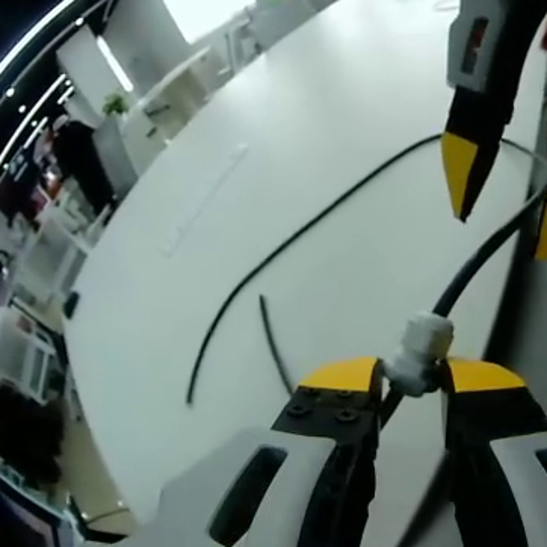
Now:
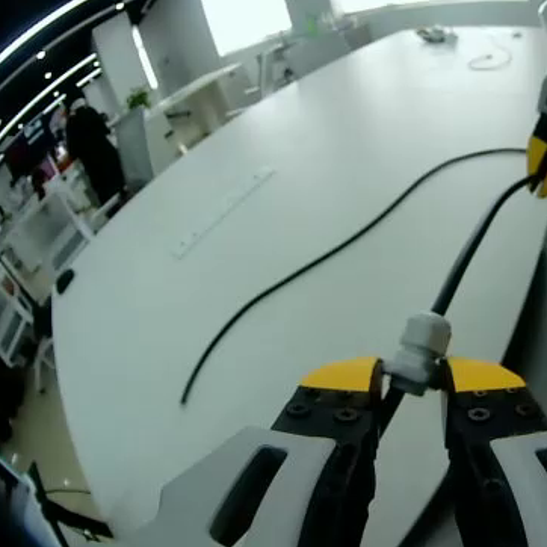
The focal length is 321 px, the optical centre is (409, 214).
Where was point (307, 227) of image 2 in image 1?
[286, 197]
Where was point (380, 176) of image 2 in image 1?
[354, 131]
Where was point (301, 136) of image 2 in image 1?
[273, 106]
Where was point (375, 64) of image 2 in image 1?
[343, 19]
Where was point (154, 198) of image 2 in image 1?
[141, 199]
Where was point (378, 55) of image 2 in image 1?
[345, 10]
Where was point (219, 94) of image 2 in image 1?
[194, 81]
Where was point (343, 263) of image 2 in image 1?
[325, 229]
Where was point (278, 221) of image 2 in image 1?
[258, 196]
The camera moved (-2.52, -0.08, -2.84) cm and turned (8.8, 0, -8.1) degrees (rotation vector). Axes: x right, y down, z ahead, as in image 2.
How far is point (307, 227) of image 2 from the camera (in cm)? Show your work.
Same point in image 1: (286, 197)
Lens distortion: too large to triangulate
Depth by eye: about 49.5 cm
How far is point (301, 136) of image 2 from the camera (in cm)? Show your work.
Same point in image 1: (273, 106)
Lens distortion: too large to triangulate
Depth by eye: about 78.7 cm
